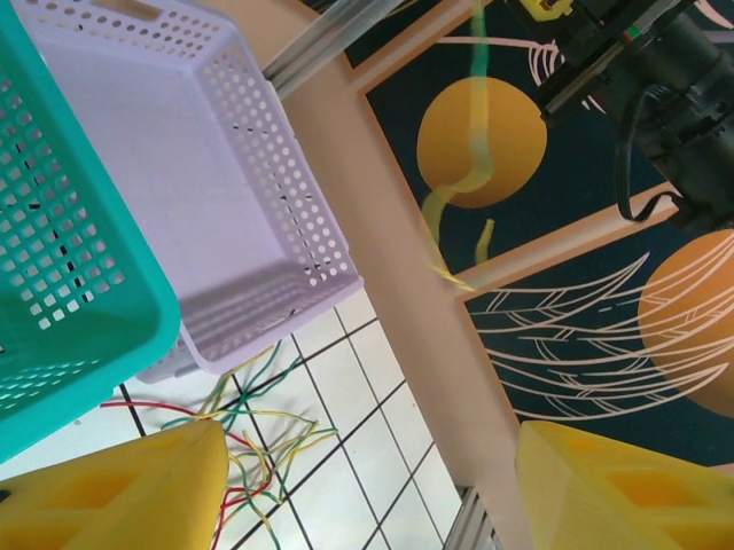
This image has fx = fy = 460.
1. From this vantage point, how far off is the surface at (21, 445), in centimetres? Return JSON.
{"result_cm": 18.6}
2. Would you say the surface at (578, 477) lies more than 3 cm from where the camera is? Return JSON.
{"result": true}
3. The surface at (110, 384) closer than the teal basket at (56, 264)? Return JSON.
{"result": true}
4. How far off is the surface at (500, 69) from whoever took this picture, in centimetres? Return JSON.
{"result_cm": 60.1}
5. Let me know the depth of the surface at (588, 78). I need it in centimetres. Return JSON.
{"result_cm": 24.7}
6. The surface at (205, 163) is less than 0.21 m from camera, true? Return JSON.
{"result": false}
